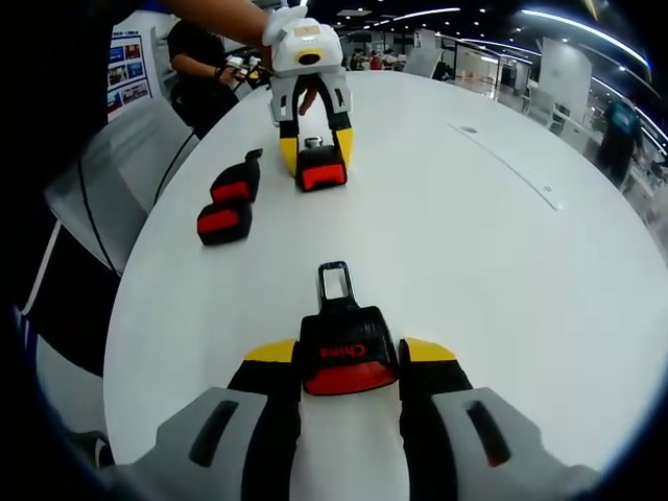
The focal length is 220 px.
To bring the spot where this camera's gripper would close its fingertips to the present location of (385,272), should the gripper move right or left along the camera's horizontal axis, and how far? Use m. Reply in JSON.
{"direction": "right", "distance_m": 0.030}

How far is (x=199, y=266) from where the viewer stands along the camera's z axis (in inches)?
7.23

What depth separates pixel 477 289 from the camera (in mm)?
148

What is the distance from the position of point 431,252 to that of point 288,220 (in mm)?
137

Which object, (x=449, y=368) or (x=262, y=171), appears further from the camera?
(x=262, y=171)

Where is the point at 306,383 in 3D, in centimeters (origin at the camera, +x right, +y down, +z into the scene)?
(-1.7, 6.9, 9.5)

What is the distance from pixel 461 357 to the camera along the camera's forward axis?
11.6 cm

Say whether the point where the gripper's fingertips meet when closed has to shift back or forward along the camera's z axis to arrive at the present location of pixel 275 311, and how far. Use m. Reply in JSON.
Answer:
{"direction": "forward", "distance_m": 0.026}

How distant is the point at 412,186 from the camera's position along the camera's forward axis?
0.238 m

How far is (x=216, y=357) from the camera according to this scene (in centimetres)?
12.7

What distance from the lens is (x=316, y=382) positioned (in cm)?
9.5

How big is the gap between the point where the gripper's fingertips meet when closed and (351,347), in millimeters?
24

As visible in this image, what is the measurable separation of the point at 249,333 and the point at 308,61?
0.277m

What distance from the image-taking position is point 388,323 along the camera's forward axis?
0.140 m

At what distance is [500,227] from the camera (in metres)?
0.188

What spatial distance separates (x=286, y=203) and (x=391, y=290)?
14.7 cm

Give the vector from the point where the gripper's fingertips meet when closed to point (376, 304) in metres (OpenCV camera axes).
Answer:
(0.021, -0.022, 0.024)

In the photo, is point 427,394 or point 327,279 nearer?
point 427,394

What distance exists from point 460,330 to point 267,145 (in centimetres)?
39.9

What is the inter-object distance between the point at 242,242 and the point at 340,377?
0.157 m

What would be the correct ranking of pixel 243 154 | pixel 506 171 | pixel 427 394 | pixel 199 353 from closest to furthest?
pixel 427 394, pixel 199 353, pixel 506 171, pixel 243 154

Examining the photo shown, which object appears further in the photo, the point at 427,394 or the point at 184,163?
the point at 184,163

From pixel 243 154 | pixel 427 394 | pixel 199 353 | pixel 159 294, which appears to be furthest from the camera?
pixel 243 154

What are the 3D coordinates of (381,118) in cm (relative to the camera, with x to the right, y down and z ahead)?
(8.9, -27.9, 41.8)

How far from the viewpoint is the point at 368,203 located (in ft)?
0.731

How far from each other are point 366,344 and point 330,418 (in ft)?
0.179

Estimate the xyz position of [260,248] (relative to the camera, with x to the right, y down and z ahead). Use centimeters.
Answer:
(-7.3, 0.2, 19.3)
